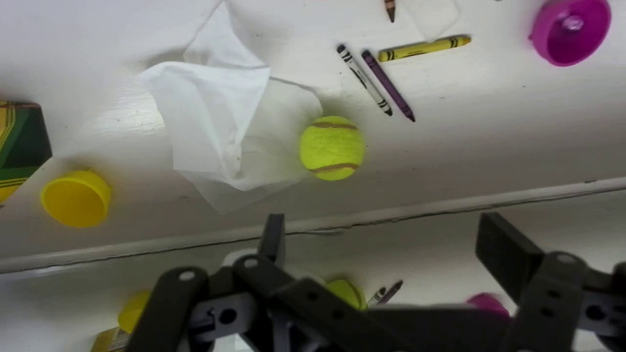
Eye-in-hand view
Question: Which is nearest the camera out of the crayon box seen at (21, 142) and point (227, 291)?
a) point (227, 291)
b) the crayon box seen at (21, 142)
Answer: a

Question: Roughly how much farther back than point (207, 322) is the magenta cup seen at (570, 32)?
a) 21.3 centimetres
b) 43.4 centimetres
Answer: a

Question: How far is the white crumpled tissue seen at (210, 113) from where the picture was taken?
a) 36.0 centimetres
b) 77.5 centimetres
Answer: a

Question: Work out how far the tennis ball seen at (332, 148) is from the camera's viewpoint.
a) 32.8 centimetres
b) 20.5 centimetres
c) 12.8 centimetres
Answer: a

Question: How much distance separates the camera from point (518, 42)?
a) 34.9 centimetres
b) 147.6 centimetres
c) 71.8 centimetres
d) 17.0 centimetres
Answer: a

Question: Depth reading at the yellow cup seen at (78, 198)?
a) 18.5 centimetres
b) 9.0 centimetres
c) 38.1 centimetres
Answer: c

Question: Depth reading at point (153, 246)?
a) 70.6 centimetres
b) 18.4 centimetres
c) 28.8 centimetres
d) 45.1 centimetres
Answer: d

